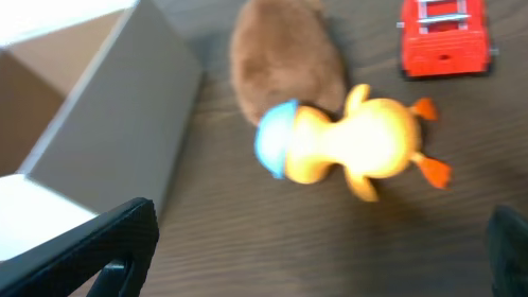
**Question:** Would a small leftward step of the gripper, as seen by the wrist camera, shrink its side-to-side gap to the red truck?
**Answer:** No.

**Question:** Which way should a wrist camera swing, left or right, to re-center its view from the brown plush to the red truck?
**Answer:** Right.

